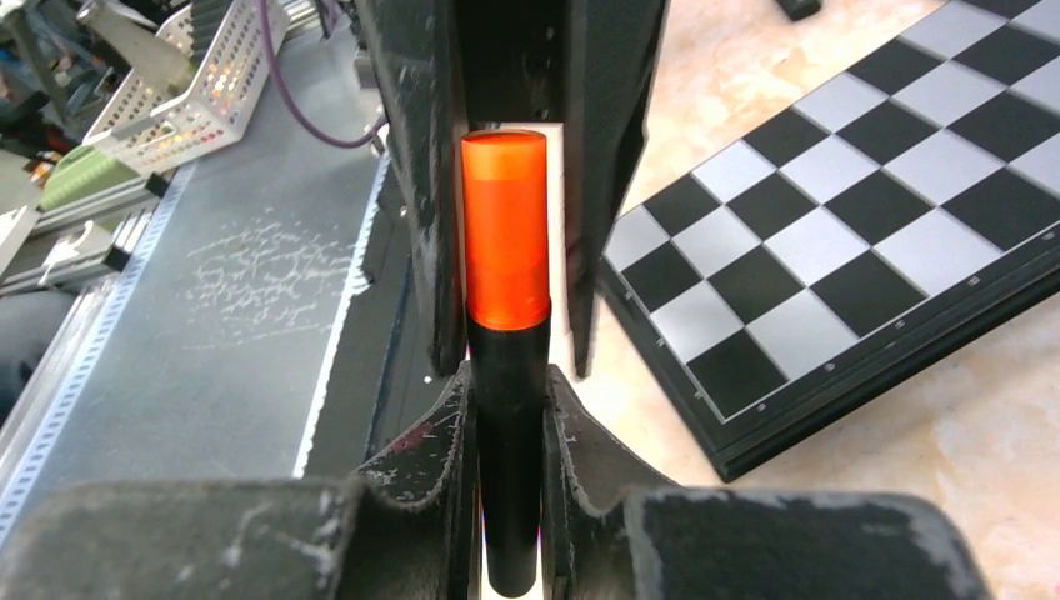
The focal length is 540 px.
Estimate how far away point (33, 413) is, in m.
0.583
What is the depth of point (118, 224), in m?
0.735
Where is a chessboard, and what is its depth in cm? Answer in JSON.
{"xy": [851, 243], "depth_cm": 26.6}
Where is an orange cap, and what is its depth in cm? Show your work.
Position in the image: (505, 155)
Opposite edges: (466, 231), (547, 229)
Size in the image = √((547 − 466)² + (231 − 229)²) = 81 px
True size ≈ 1.4 cm
Depth = focal length × true size ÷ size in the image = 540 × 1.4 ÷ 81 = 9.3 cm
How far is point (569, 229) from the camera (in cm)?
9.5
